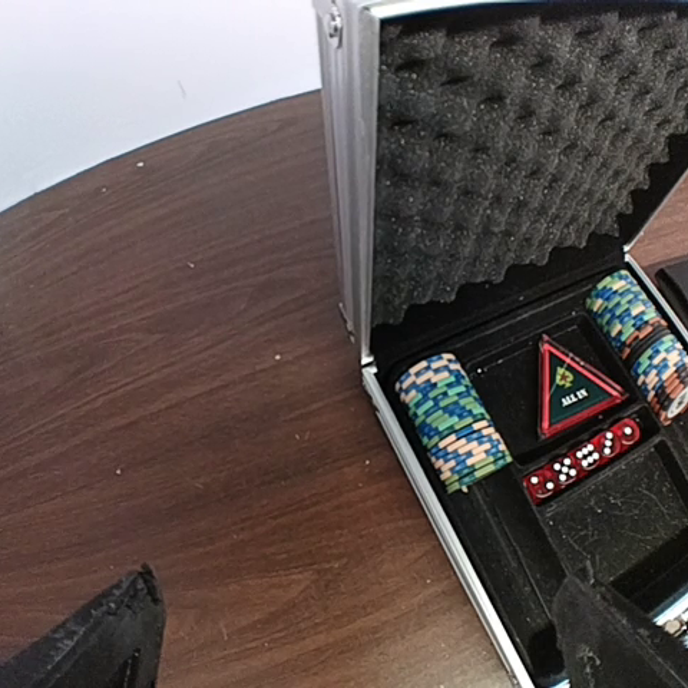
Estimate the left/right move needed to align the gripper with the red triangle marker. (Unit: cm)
13.5cm to the right
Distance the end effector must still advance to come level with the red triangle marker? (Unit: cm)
18.1cm
